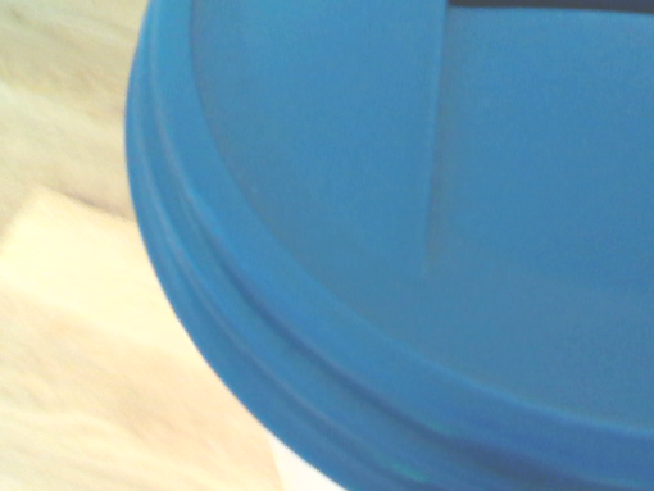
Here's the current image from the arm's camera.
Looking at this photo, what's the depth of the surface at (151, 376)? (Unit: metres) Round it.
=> I'd estimate 0.39 metres.
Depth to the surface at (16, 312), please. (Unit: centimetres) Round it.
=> Depth: 40 centimetres.
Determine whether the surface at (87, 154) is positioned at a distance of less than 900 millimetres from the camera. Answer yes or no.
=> Yes
